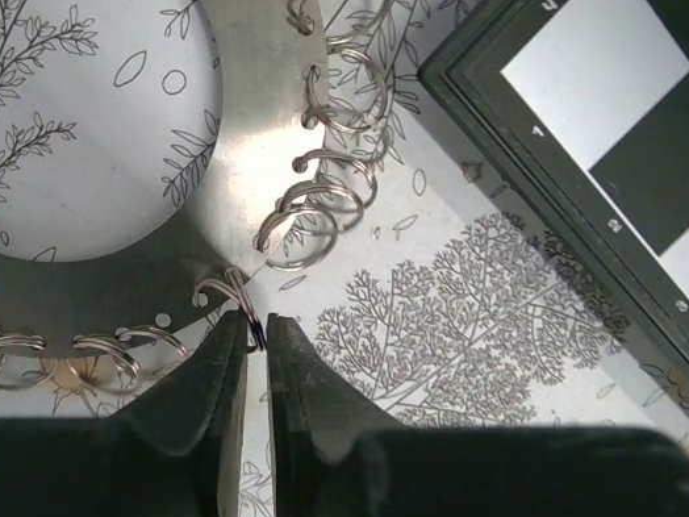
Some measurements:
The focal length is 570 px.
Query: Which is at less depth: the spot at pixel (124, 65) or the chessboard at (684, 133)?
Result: The spot at pixel (124, 65)
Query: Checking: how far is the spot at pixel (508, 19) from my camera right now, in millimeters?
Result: 136 millimeters
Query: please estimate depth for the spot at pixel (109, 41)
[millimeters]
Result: 133 millimeters
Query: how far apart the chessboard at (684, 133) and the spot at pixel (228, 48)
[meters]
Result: 0.119 meters
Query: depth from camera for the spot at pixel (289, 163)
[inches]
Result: 6.0 inches
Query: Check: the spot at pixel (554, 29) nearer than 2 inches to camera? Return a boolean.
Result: False
